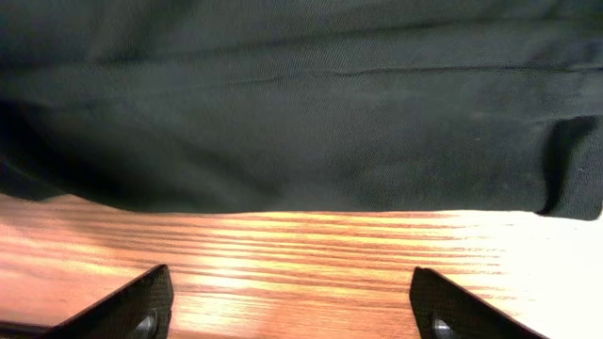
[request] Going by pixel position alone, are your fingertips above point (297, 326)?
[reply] yes
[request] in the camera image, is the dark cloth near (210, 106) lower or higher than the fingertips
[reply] higher
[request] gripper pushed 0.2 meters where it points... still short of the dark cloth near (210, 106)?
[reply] no
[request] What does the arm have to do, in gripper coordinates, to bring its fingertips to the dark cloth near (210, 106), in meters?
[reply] left 0.047 meters, up 0.034 meters and forward 0.089 meters
